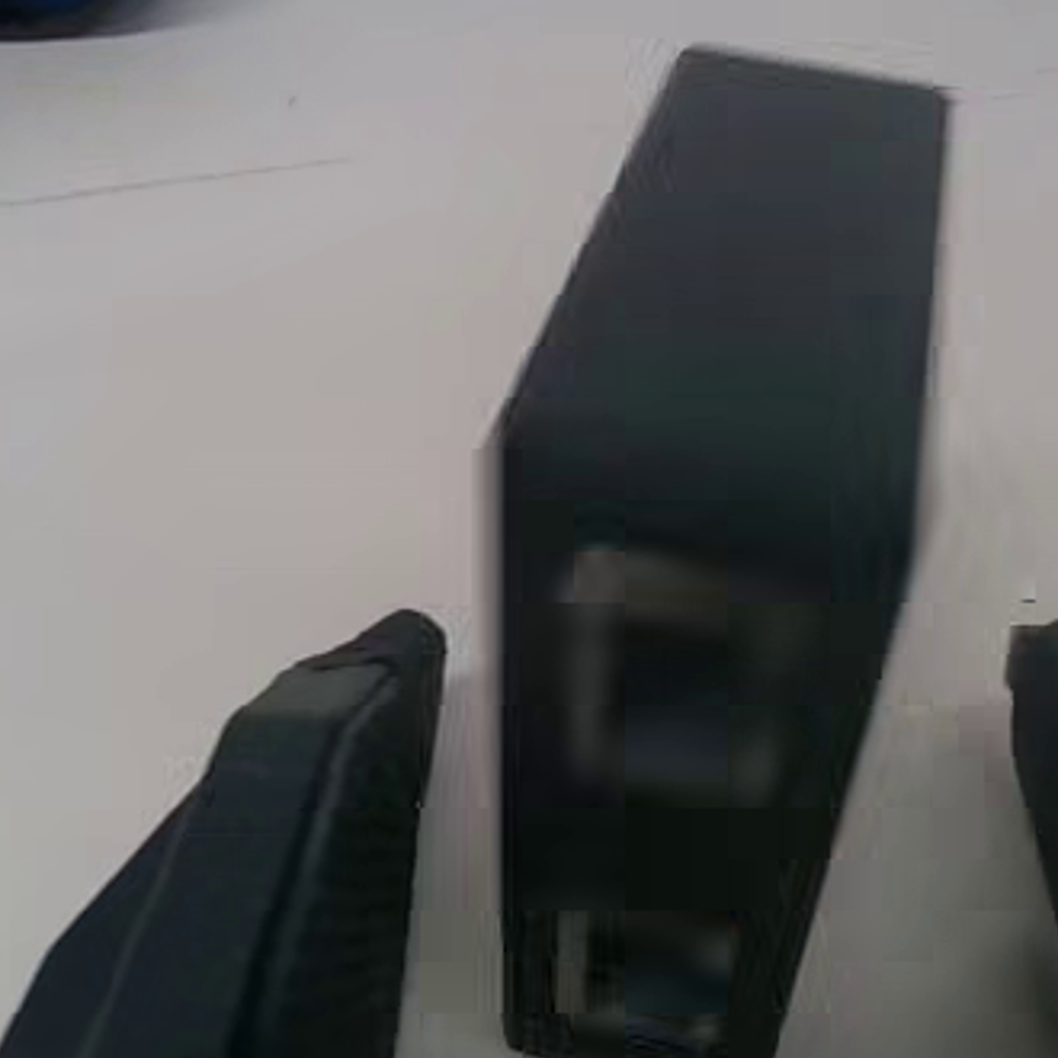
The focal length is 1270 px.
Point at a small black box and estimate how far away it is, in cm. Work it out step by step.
Position in the image: (726, 556)
Edge pixels: (501, 540), (900, 604)
Size in the image = sqrt((900 - 501)^2 + (604 - 540)^2) = 404 px
Actual size ≈ 2.1 cm
Depth = focal length * actual size / size in the image = 1270 * 2.1 / 404 = 6.6 cm
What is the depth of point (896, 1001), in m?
0.09
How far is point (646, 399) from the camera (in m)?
0.07
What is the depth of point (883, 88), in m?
0.10
